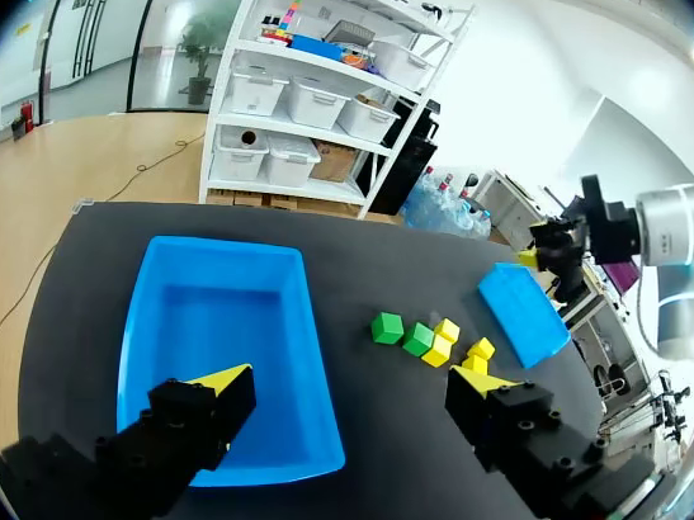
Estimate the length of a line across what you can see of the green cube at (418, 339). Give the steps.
Physical span ≈ 4.3 cm
Opposite edges: (407, 351), (429, 328)
Apparent span = √((429 − 407)² + (351 − 328)²) = 32 px
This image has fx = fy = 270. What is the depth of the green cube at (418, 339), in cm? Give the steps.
Distance = focal length × physical span ÷ apparent span = 270 × 4.3 ÷ 32 = 36.3 cm
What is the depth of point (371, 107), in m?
1.28
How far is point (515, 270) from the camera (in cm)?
55.5
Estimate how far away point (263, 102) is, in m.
1.11
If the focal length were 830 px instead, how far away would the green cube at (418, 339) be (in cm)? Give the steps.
Distance = focal length × physical span ÷ apparent span = 830 × 4.3 ÷ 32 = 111.5 cm
